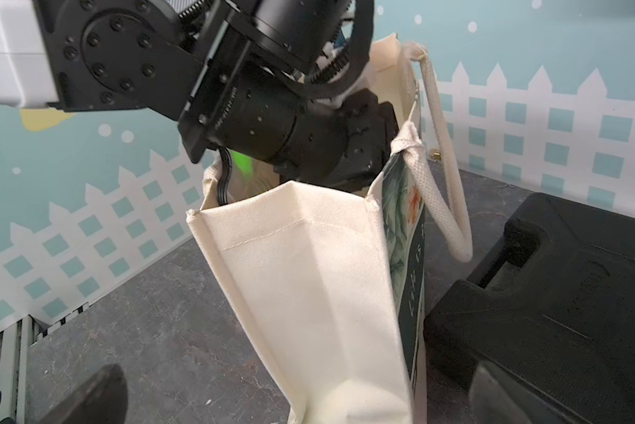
Operator: How far forward is the canvas bag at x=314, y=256, measured from the fingertips along where the gripper points?
Robot: about 134 mm
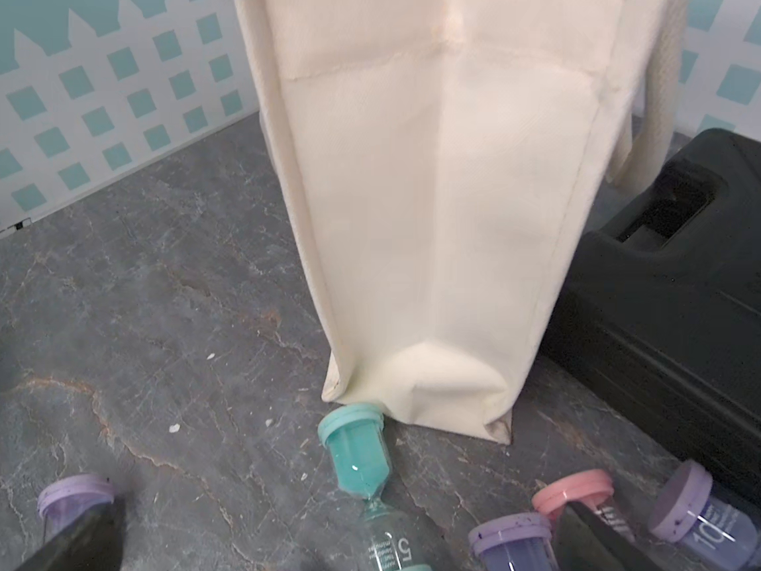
Operator: How far forward is the cream canvas bag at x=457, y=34, measured from the fingertips along where the gripper points?
Robot: about 104 mm
